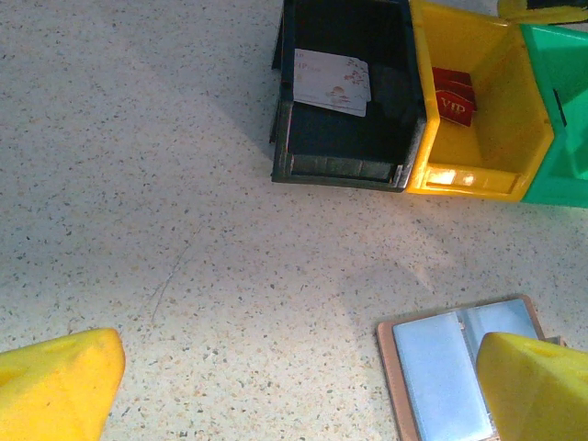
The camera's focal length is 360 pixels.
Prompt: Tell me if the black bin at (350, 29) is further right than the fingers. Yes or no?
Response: Yes.

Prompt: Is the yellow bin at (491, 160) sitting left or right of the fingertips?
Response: right

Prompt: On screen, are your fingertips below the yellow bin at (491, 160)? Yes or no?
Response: Yes.

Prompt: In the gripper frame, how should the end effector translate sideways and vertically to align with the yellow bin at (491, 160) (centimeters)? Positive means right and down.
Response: (19.6, 3.8)

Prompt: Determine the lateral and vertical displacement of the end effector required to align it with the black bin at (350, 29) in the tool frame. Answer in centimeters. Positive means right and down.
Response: (4.9, -8.1)

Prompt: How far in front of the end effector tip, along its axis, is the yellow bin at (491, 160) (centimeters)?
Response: 28.9

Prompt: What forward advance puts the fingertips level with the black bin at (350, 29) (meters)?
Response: 0.341

